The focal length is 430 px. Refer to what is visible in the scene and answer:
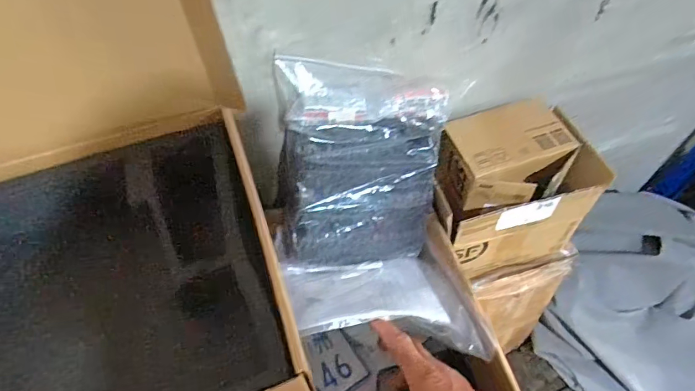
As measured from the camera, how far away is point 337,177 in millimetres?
506

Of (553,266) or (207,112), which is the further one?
(553,266)

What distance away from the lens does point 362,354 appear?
58.1 centimetres

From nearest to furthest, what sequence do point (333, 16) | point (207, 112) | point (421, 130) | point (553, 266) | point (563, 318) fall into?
point (207, 112) < point (333, 16) < point (421, 130) < point (553, 266) < point (563, 318)

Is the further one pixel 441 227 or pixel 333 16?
pixel 441 227

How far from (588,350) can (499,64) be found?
592 mm

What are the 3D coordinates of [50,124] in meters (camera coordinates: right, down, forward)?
(-0.360, -0.086, 0.521)

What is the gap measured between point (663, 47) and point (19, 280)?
835mm

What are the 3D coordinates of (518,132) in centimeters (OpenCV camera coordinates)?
(21.4, -7.9, 53.8)

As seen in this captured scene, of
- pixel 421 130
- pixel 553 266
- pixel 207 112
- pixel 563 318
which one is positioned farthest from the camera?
pixel 563 318

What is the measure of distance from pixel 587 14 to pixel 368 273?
1.326ft

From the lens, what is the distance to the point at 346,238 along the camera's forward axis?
1.765ft

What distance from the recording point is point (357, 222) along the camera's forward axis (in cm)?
53.0

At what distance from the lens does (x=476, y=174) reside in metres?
0.520

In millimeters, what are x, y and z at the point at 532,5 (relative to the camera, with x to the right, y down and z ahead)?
(204, -209, 474)

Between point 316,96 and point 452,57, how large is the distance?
16.5 cm

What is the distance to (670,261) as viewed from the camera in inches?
29.15

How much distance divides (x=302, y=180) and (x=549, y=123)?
330mm

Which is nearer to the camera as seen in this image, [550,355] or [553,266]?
[553,266]

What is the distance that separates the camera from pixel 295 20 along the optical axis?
42.3cm

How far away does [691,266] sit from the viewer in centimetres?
73.3

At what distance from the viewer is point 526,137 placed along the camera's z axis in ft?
1.760

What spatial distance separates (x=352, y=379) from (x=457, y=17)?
0.457 meters
